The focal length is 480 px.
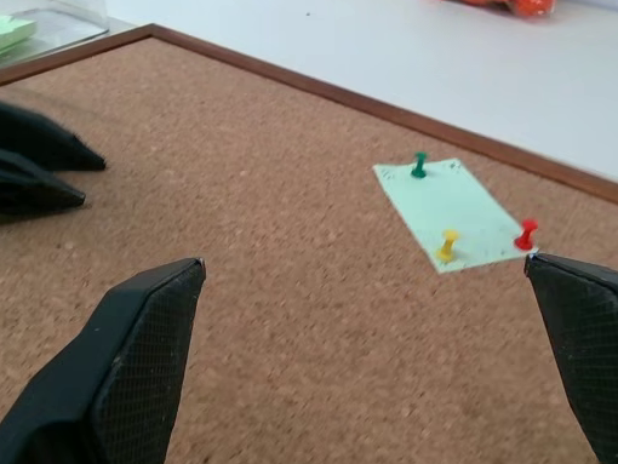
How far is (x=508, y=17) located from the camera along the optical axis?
501 mm

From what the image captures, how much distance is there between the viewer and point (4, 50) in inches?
14.08

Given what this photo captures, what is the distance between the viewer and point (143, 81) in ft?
1.021

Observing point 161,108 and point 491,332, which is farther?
point 161,108

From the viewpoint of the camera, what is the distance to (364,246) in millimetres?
199

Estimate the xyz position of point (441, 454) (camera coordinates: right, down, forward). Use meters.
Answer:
(0.038, 0.064, 0.134)

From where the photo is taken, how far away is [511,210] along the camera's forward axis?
0.224 metres

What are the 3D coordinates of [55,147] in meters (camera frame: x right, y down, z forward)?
(-0.118, -0.039, 0.221)

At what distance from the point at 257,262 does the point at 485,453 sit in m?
0.103

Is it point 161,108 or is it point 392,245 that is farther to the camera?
point 161,108

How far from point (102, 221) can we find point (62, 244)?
1.9 centimetres

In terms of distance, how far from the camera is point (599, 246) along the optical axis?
207mm

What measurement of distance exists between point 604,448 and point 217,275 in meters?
0.136

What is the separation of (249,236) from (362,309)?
0.058 metres

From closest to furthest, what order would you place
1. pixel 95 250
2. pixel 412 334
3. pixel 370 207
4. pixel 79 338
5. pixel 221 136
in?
pixel 79 338 < pixel 412 334 < pixel 95 250 < pixel 370 207 < pixel 221 136

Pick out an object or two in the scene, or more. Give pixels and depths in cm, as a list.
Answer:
- green note (456,213): 21.9 cm

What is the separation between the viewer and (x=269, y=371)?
0.152 metres

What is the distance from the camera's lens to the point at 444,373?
0.155m
